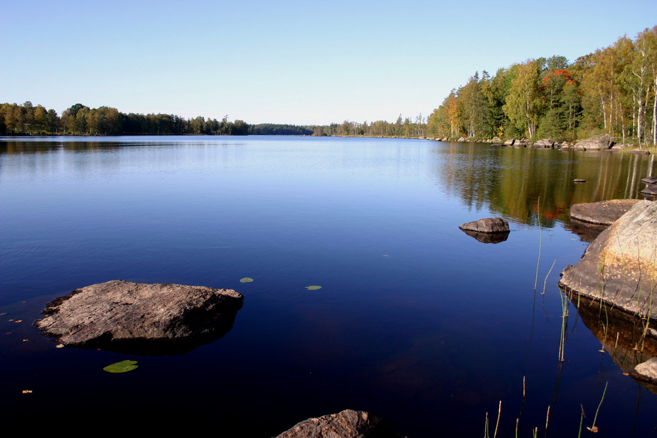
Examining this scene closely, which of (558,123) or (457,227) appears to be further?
(558,123)

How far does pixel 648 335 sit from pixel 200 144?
8039 cm

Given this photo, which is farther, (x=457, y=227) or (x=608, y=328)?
(x=457, y=227)

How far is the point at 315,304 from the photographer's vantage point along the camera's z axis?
7.23 m

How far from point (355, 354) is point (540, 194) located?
55.1 feet

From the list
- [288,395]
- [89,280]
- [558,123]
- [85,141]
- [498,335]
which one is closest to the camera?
[288,395]

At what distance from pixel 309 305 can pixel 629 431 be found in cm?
450

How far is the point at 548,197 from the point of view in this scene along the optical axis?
18609 millimetres

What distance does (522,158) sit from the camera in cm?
3994

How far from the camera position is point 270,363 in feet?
18.1

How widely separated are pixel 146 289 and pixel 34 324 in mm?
1591

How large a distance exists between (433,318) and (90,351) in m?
5.07

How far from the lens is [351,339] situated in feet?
20.0

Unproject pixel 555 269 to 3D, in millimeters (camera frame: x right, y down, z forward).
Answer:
(4957, 1105, 9211)

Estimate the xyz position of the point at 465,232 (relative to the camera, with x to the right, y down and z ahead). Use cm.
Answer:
(401, 38, 1235)

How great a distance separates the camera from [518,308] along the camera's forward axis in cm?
727

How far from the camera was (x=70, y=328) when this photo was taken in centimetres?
609

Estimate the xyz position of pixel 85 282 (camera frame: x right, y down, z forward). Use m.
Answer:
(-4.59, 1.19, 7.98)

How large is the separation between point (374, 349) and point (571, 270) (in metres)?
4.91

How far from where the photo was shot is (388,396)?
483 centimetres

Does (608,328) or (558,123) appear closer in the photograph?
(608,328)

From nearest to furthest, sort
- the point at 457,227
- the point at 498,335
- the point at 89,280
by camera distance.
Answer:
1. the point at 498,335
2. the point at 89,280
3. the point at 457,227

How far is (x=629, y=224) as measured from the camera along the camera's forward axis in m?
8.15
